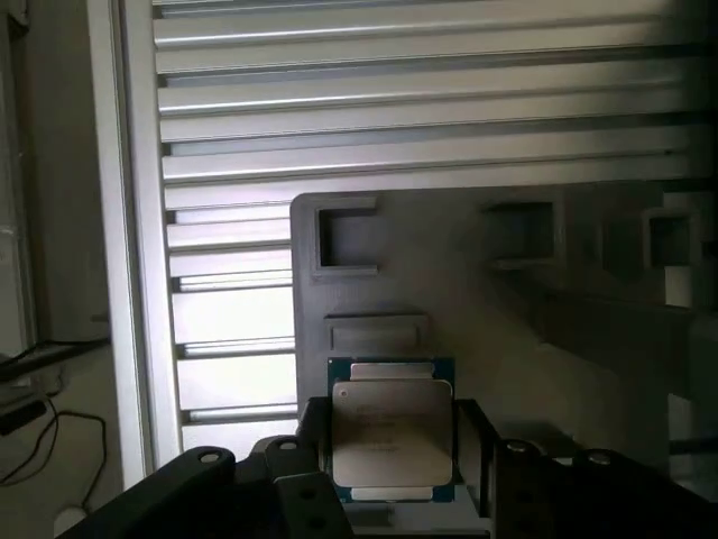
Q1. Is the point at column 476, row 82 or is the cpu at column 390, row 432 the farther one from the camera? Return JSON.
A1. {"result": "point at column 476, row 82"}

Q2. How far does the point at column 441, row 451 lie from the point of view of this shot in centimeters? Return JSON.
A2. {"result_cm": 13.9}

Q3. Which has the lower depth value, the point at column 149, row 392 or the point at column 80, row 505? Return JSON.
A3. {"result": "point at column 149, row 392"}

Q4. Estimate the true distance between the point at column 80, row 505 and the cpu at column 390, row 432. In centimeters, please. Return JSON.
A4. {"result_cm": 129.0}

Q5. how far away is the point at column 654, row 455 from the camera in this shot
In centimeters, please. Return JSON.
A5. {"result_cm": 25.7}

